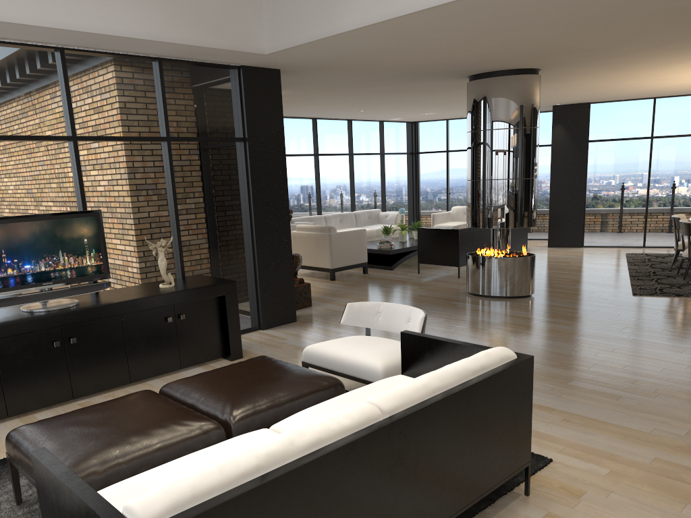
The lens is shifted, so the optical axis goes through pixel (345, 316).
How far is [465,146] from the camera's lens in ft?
44.4

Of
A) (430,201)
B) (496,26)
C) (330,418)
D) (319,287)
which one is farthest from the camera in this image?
(430,201)

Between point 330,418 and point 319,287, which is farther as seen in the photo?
point 319,287

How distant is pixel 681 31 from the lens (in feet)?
17.3

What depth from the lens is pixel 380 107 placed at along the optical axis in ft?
34.3

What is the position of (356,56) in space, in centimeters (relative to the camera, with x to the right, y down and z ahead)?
(11, -252, 578)

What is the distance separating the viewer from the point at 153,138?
545cm

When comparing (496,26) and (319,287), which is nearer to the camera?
(496,26)

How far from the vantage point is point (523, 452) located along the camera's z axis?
2941mm

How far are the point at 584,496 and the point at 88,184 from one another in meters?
4.54

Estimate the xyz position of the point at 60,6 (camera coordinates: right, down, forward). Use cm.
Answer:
(-202, -220, 423)

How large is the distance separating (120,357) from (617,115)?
1021cm

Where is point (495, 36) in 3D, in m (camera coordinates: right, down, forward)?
(1.30, -2.42, 5.16)

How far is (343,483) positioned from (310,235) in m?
7.77

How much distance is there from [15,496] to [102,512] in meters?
1.83

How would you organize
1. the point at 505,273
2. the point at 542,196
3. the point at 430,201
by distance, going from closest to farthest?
the point at 505,273
the point at 542,196
the point at 430,201

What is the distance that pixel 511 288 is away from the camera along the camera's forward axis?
7530mm

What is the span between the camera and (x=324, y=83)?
24.1ft

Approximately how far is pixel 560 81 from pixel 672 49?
2.15 m

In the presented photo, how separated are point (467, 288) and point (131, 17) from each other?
5.07 meters

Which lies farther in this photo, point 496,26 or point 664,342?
point 664,342

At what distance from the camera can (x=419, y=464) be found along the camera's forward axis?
7.67 feet

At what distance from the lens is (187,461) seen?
2.46 meters
